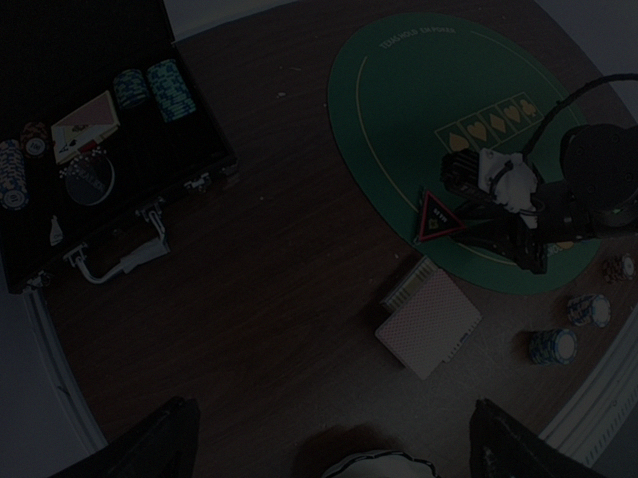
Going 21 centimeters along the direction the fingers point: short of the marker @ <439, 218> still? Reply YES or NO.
YES
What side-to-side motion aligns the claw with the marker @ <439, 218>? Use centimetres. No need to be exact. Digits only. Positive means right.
+12
